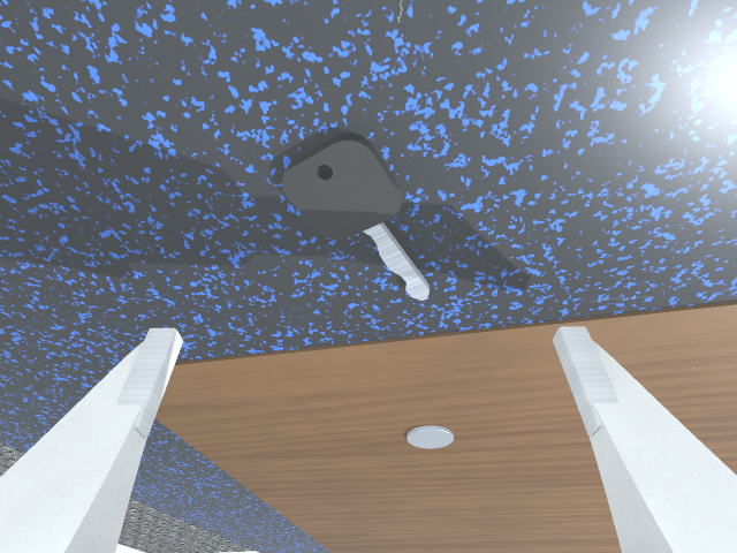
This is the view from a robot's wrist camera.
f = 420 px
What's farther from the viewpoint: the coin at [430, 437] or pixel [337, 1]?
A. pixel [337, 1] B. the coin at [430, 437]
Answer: B
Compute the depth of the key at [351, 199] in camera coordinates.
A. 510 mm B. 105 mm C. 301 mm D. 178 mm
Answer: B
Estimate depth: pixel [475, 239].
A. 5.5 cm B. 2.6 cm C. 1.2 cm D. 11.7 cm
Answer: D
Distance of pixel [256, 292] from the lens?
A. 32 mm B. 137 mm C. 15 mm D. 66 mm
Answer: B
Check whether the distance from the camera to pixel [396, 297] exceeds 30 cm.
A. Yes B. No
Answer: B
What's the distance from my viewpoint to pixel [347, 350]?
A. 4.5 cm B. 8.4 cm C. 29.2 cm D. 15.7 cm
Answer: D
